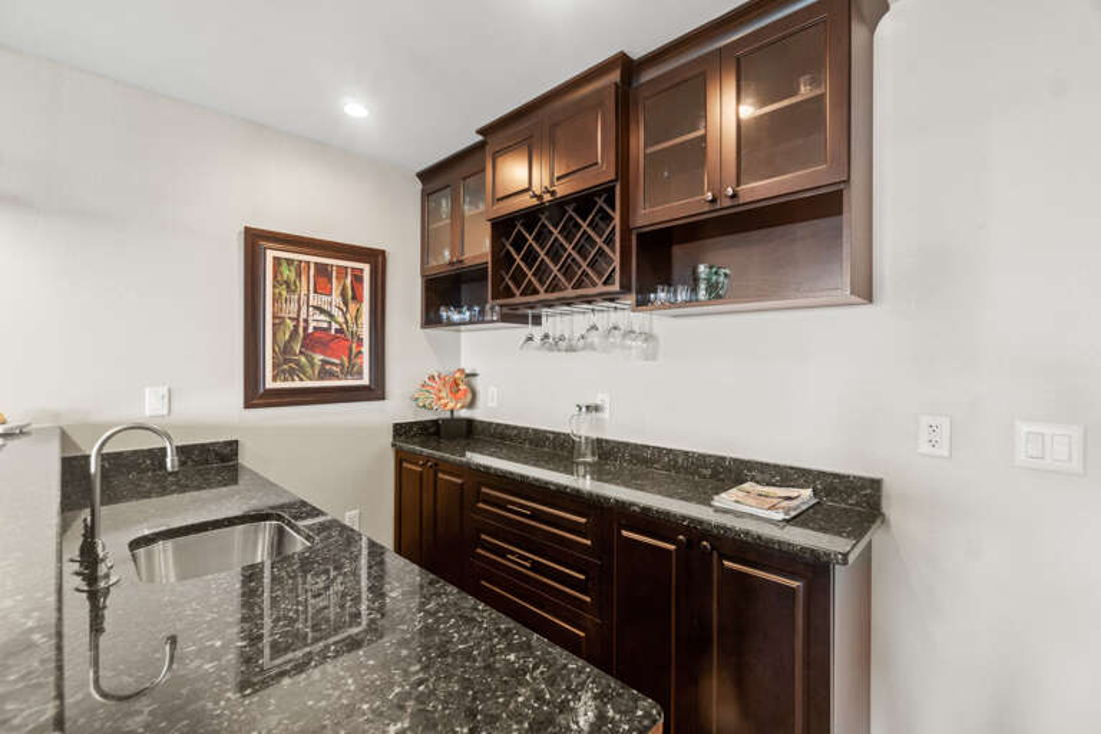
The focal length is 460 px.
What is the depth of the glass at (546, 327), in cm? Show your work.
Edge pixels: (546, 309), (546, 351)
Physical size ~ 18.0 cm
Apparent size = 351 - 309 = 42 px
Depth = focal length * physical size / apparent size = 460 * 18.0 / 42 = 197.1 cm
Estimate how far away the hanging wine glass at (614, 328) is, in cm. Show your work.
Edge pixels: (615, 305), (613, 350)
Physical size ~ 18.1 cm
Apparent size = sqrt((615 - 613)**2 + (350 - 305)**2) = 45 px
Depth = focal length * physical size / apparent size = 460 * 18.1 / 45 = 185.0 cm
